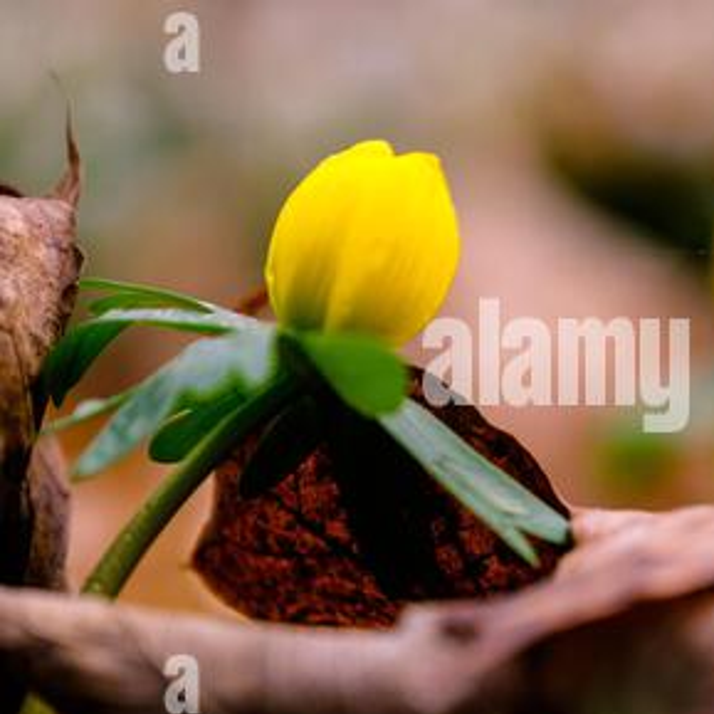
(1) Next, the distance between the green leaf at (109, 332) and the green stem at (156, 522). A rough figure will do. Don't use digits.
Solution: two centimetres
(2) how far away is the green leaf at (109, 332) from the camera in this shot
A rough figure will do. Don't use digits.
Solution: twenty-five centimetres
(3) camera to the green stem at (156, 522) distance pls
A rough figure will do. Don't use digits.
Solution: twenty-four centimetres
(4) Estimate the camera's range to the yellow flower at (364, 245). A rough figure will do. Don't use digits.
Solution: twenty-five centimetres
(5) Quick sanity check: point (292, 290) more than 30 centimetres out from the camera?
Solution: no
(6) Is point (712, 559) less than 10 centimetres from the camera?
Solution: no
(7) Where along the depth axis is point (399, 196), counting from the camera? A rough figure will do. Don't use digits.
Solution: twenty-five centimetres
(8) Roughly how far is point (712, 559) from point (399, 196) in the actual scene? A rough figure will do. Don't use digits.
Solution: six centimetres
